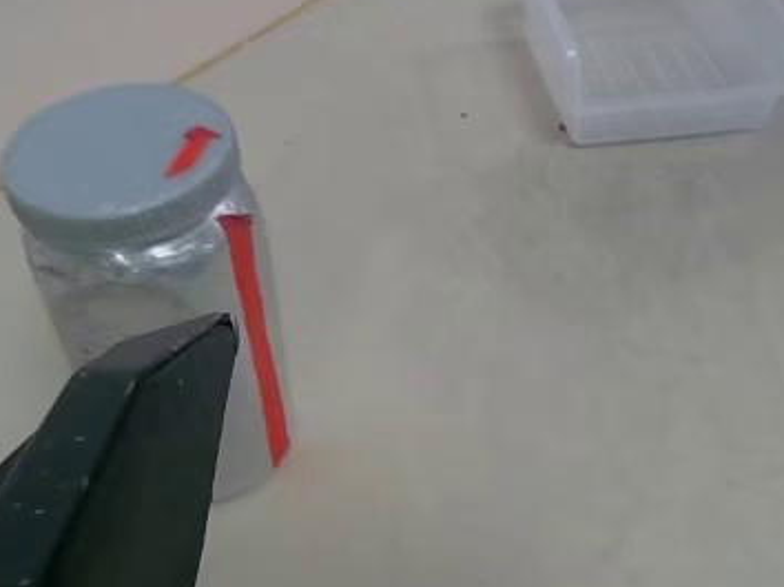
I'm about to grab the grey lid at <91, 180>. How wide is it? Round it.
5 cm
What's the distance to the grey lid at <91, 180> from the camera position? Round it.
18 cm from the camera.
